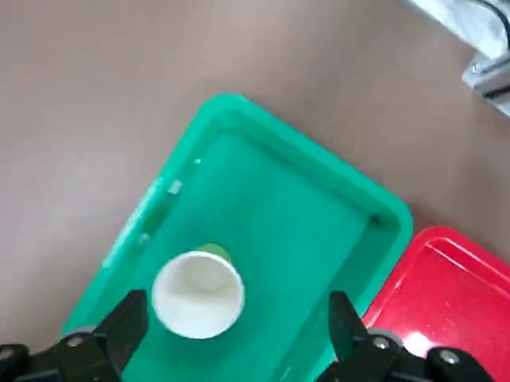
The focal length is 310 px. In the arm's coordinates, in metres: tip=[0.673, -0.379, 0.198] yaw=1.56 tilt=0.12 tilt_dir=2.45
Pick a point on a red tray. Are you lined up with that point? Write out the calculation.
Red tray: at (445, 294)
Where the gripper would land: (238, 234)
Gap right in the image: about 0.244 m
Gap up in the image: about -0.075 m
Image right, in the arm's axes = (cos(yaw), sin(yaw)) = (cos(1.56), sin(1.56)) = (0.011, 1.000)
Image up, in the arm's axes = (-sin(yaw), cos(yaw)) = (-1.000, 0.011)
Move = gap right * image right + gap up * image up = 0.244 * (0.011, 1.000) + (-0.075) * (-1.000, 0.011) = (0.078, 0.243) m
Target = tip + move = (0.673, -0.379) + (0.078, 0.243) = (0.751, -0.136) m
Distance to move = sqrt(0.078^2 + 0.243^2) = 0.255 m
Lined up (within 0.02 m)? 0.255 >= 0.02, so no
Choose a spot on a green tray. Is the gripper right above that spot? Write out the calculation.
Green tray: at (307, 228)
Where the gripper would land: (238, 234)
Gap right in the image: about 0.079 m
Gap up in the image: about 0.006 m
Image right, in the arm's axes = (cos(yaw), sin(yaw)) = (cos(1.56), sin(1.56)) = (0.011, 1.000)
Image up, in the arm's axes = (-sin(yaw), cos(yaw)) = (-1.000, 0.011)
Move = gap right * image right + gap up * image up = 0.079 * (0.011, 1.000) + 0.006 * (-1.000, 0.011) = (-0.005, 0.079) m
Target = tip + move = (0.673, -0.379) + (-0.005, 0.079) = (0.668, -0.300) m
Distance to move = sqrt((-0.005)^2 + 0.079^2) = 0.079 m
Lined up (within 0.02 m)? 0.079 >= 0.02, so no
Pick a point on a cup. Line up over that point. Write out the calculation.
Cup: at (209, 313)
Where the gripper would land: (238, 234)
Gap right in the image: about -0.025 m
Gap up in the image: about -0.054 m
Image right, in the arm's axes = (cos(yaw), sin(yaw)) = (cos(1.56), sin(1.56)) = (0.011, 1.000)
Image up, in the arm's axes = (-sin(yaw), cos(yaw)) = (-1.000, 0.011)
Move = gap right * image right + gap up * image up = -0.025 * (0.011, 1.000) + (-0.054) * (-1.000, 0.011) = (0.054, -0.026) m
Target = tip + move = (0.673, -0.379) + (0.054, -0.026) = (0.727, -0.405) m
Distance to move = sqrt(0.054^2 + (-0.026)^2) = 0.060 m
Lined up before moving (within 0.02 m)? 0.060 >= 0.02, so no
